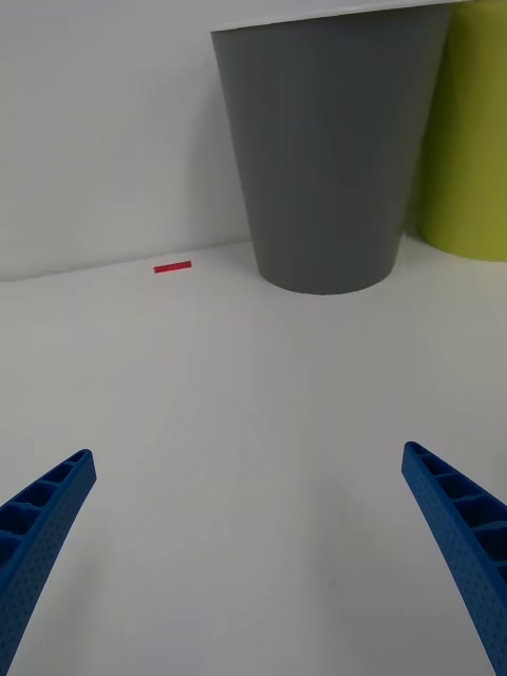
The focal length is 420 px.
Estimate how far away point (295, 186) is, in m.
0.36
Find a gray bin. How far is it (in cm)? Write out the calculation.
Position in the image: (326, 142)
Edge pixels: (330, 17), (364, 287)
Size in pixels = sqrt((364 - 330)^2 + (287 - 17)^2) = 272 px
Real size: about 22.7 cm
Distance from the camera = focal length * real size / size in pixels = 420 * 22.7 / 272 = 35.1 cm
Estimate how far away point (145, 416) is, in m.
0.30
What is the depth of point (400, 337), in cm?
35.3
